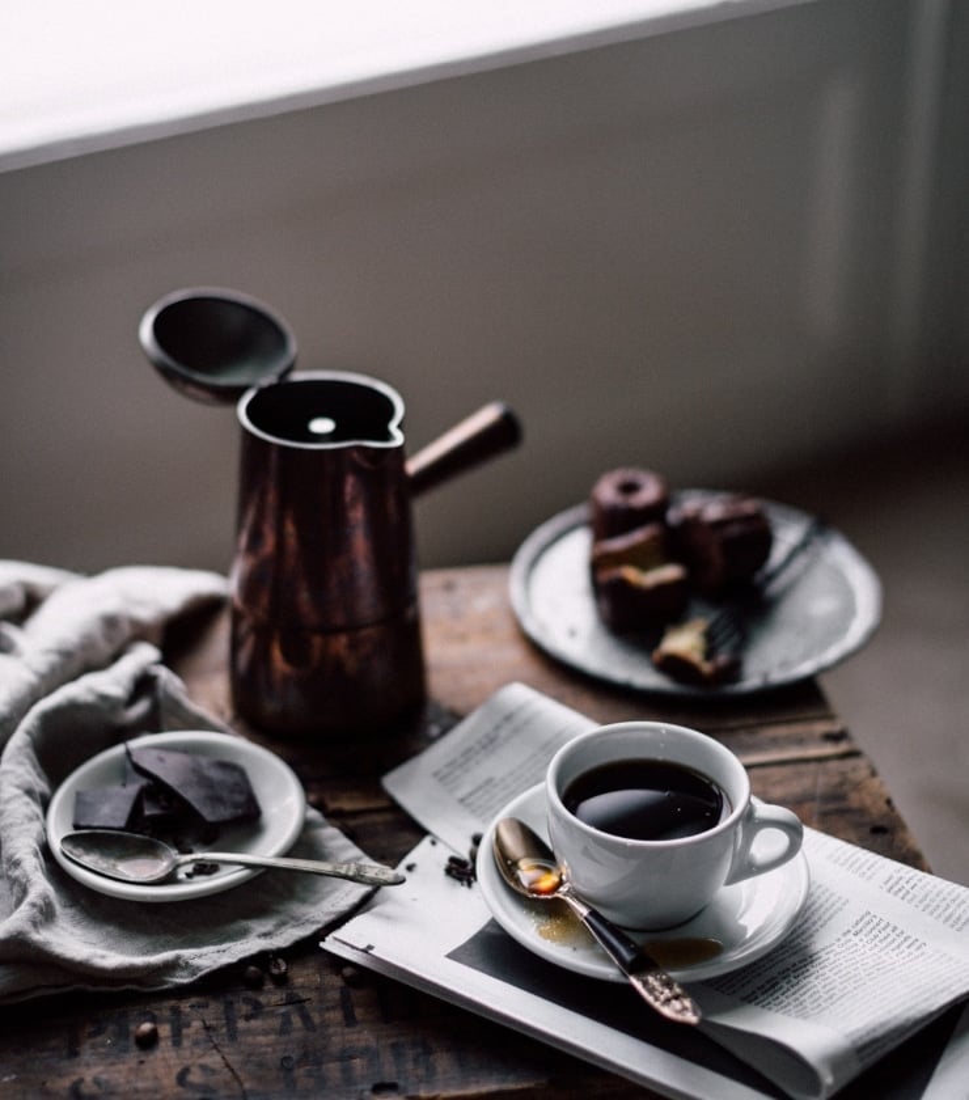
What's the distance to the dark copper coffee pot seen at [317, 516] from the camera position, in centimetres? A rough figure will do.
~90 centimetres
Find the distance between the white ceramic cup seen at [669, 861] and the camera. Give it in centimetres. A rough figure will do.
~77 centimetres
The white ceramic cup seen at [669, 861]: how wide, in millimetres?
~80 millimetres
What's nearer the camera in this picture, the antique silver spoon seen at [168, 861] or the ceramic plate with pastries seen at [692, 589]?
the antique silver spoon
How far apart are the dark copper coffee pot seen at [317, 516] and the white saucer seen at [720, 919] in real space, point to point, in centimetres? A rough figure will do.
~26 centimetres
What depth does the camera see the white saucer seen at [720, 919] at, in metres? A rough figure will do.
~0.80 metres
